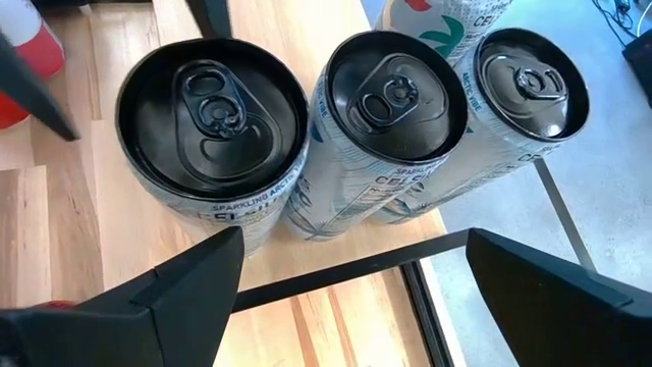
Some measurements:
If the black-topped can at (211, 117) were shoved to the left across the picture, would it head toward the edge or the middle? The edge
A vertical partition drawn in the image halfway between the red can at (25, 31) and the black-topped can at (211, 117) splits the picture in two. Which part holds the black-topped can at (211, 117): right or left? Right
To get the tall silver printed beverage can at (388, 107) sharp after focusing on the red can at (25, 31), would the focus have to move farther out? No
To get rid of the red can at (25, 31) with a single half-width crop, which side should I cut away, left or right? Left
